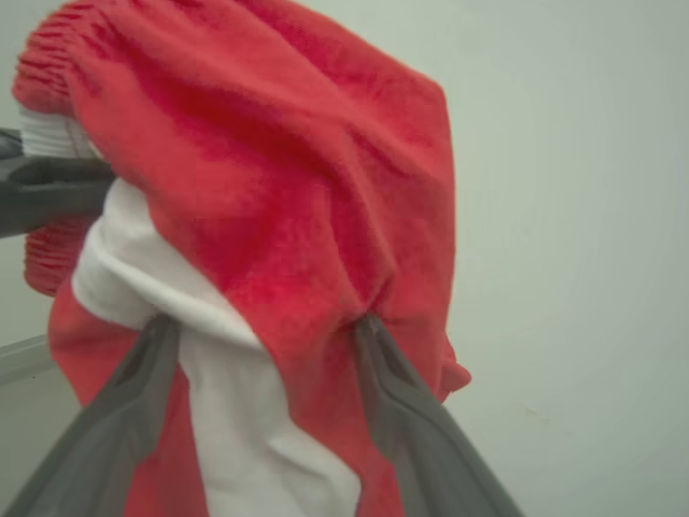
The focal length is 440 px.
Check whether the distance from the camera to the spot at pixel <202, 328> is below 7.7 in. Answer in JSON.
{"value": true}
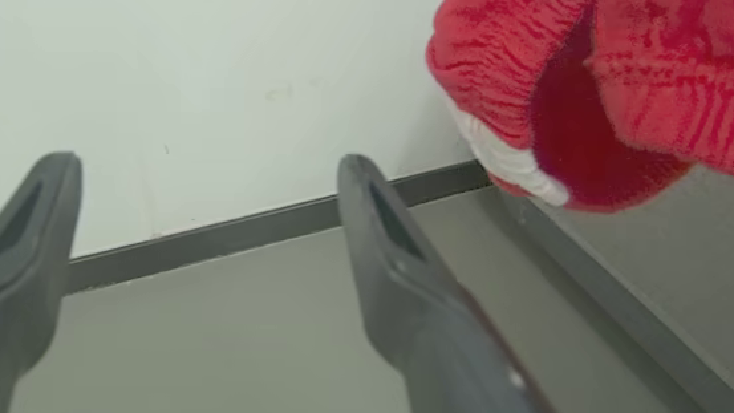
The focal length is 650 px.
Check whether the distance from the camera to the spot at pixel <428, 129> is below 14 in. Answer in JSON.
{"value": false}
